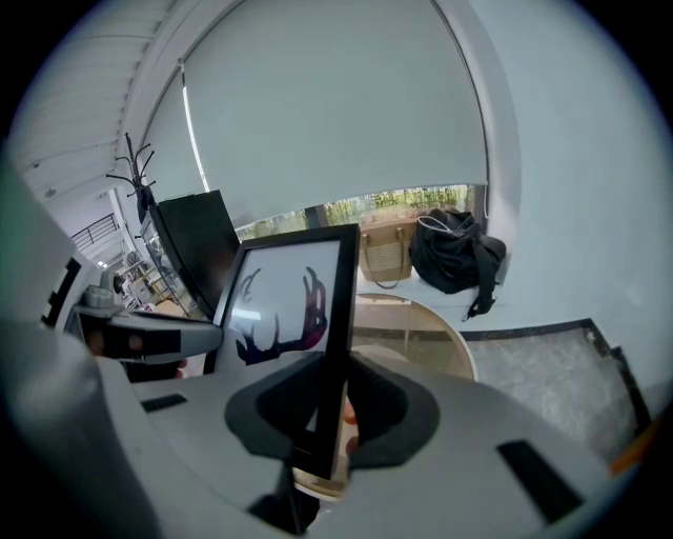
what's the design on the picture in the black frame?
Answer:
dark antler-like shapes on white
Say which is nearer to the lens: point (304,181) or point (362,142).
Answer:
Point (362,142).
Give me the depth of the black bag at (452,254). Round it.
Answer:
Roughly 48 cm.
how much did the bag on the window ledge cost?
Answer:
can't tell from a photo
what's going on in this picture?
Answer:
a gripper is at a black picture frame near a round table, with bags on a ledge by a big window with its blind mostly down.
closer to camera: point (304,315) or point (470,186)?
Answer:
Point (304,315).
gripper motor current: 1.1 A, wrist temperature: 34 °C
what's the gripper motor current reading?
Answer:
1.1 A
